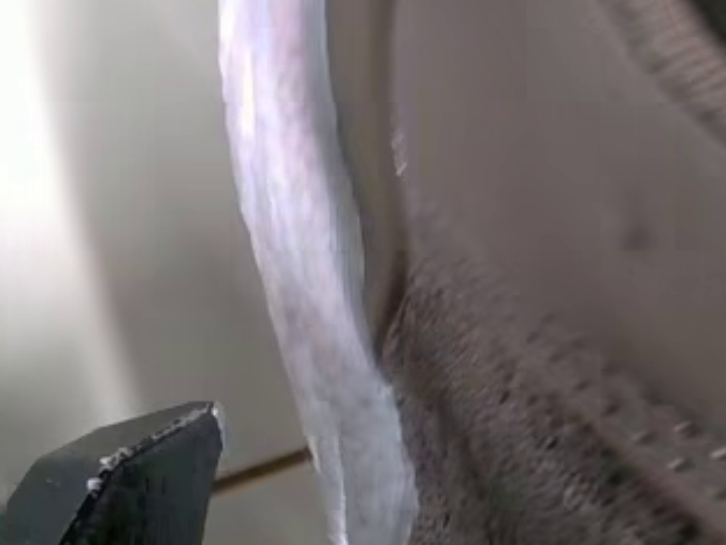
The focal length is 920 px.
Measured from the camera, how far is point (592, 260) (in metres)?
0.066

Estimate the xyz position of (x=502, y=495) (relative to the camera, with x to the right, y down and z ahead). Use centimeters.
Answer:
(1.1, 1.8, 7.1)

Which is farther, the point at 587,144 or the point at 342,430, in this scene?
the point at 342,430

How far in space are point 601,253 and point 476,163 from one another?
14mm

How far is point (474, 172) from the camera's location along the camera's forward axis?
7.5cm

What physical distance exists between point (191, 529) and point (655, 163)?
6.4 cm

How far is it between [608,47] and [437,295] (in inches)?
1.02

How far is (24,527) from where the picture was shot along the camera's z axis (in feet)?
0.232

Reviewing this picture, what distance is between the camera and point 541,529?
66 millimetres

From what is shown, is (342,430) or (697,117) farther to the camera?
(342,430)

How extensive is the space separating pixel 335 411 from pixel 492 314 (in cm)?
3.3

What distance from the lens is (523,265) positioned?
71 mm

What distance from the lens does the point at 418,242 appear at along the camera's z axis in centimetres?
8.1

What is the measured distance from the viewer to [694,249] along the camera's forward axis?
0.061 metres

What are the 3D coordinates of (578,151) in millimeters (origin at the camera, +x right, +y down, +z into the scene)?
(16, -9, 66)

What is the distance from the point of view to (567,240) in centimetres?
6.8

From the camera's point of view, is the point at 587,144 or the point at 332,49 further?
the point at 332,49

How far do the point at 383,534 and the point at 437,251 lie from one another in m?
0.034

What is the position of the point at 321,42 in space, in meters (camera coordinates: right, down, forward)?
(-0.004, -0.023, 0.097)

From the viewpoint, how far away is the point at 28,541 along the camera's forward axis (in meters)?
0.069

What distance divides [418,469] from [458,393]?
1.4 cm
